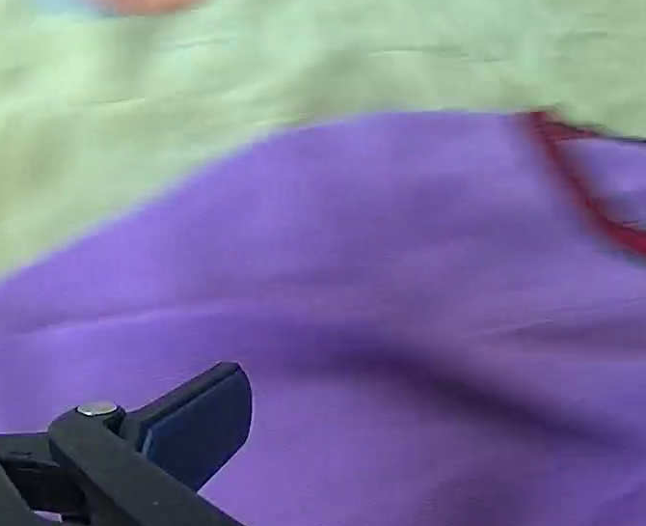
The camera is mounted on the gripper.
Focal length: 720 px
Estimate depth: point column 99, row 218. 9.2 in
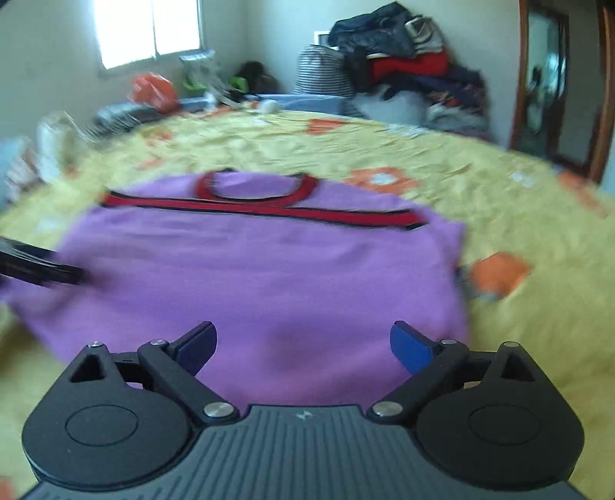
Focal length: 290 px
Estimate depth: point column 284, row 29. 85.2 in
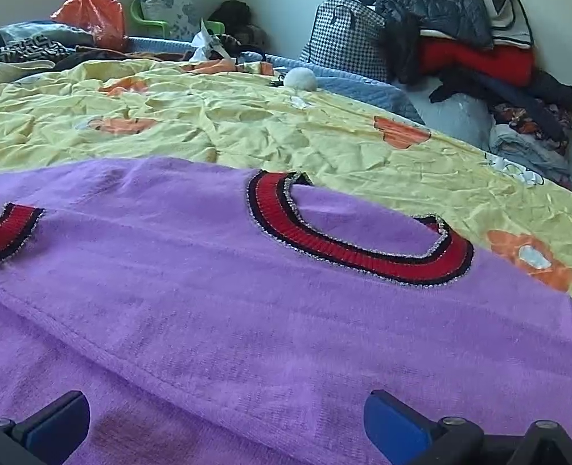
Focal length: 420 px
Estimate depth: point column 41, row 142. 15.1 in
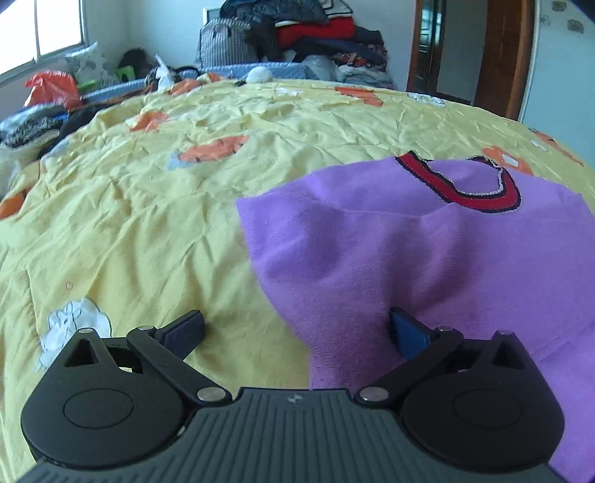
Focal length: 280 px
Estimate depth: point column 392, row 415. 2.1 in
